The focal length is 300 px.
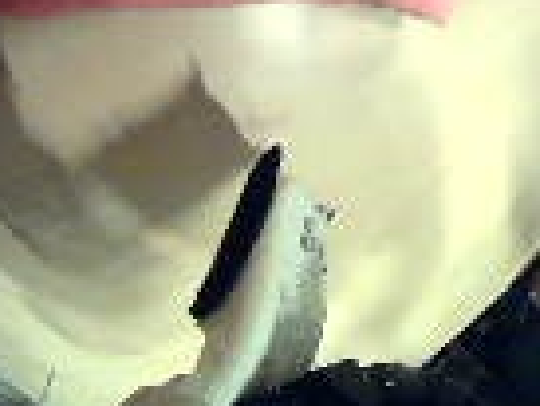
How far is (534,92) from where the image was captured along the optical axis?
10.9cm

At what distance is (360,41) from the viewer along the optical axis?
0.068 m

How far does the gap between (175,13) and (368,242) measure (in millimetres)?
105

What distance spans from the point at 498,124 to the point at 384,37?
0.086 meters

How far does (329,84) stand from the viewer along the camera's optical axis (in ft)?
0.244

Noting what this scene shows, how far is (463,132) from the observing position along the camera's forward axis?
0.104 metres

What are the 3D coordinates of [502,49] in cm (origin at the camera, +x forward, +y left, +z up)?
(8.5, -9.3, 5.3)

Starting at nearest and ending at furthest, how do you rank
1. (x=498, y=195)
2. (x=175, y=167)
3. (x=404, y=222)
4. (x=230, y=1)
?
(x=230, y=1)
(x=175, y=167)
(x=404, y=222)
(x=498, y=195)

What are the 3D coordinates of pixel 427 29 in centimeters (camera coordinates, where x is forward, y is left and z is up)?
(7.1, -4.7, 4.9)

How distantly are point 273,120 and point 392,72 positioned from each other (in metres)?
0.038

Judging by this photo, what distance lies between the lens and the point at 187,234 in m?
0.093

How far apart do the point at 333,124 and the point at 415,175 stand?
0.047 meters

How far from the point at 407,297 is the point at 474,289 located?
105mm

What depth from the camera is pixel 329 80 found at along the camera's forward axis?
7.4cm

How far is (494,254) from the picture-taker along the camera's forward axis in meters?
0.201

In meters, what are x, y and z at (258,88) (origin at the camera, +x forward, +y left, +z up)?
(0.070, 0.004, 0.027)

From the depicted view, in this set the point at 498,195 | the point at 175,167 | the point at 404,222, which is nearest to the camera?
the point at 175,167

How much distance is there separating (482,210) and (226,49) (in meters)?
0.162

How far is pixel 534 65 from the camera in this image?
0.319 ft

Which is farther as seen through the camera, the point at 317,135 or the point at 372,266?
the point at 372,266

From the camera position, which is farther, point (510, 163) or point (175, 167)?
point (510, 163)

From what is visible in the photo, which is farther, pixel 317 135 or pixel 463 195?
pixel 463 195

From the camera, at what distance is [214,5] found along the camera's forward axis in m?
0.055
